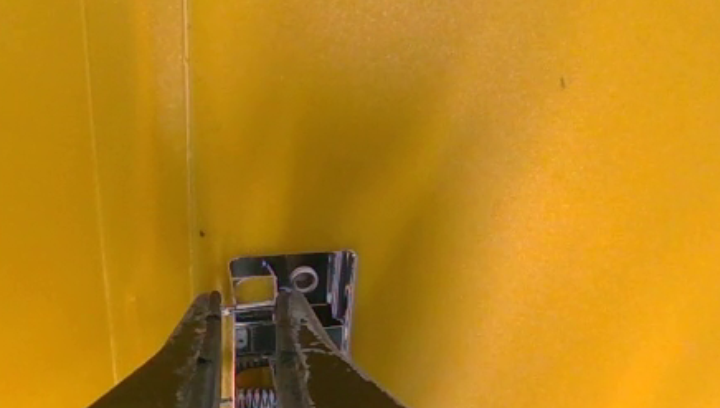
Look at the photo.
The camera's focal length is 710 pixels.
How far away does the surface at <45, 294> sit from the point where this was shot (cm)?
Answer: 13.0
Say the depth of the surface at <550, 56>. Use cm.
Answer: 15.4
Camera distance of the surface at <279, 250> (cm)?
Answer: 14.8
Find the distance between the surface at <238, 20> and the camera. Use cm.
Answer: 12.5
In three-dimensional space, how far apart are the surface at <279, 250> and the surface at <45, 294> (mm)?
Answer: 48
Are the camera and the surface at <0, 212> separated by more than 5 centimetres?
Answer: Yep
